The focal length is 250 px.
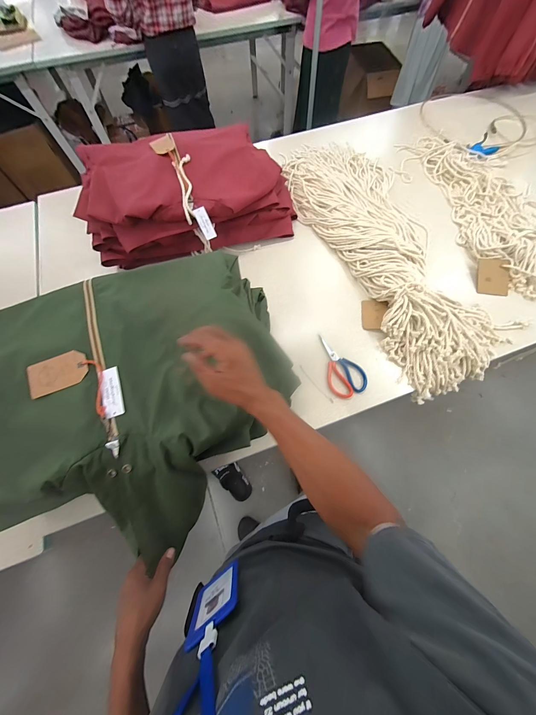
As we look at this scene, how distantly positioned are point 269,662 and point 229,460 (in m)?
0.431

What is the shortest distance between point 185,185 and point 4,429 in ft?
2.260

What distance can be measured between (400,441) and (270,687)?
4.992 ft

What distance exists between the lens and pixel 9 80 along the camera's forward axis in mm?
1442

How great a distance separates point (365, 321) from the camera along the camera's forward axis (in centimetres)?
73.3

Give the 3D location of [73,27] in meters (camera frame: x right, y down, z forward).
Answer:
(-1.099, -1.866, 1.428)

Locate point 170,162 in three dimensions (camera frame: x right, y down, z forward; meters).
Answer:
(-0.270, -0.542, 0.701)

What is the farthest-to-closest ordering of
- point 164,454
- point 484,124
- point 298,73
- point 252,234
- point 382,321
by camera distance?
point 298,73 > point 484,124 > point 252,234 > point 382,321 > point 164,454

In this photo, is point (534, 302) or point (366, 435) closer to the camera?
point (534, 302)

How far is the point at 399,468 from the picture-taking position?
1433 mm

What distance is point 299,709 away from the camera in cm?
15.7

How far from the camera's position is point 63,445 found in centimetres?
40.0

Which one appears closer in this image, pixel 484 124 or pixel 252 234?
pixel 252 234

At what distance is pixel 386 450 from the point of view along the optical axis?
1.480 meters

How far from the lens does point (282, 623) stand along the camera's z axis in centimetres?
22.1

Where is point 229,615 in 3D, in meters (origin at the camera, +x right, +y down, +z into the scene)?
(-0.044, 0.292, 0.285)

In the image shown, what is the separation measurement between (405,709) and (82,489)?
49.8 centimetres

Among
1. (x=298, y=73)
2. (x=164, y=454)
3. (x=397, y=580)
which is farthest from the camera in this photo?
(x=298, y=73)

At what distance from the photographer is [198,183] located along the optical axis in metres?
0.707

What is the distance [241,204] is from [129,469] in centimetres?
72.0

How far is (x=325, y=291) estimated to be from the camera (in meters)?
0.800

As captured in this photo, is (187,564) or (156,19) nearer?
(187,564)

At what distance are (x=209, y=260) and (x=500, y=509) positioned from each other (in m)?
1.752
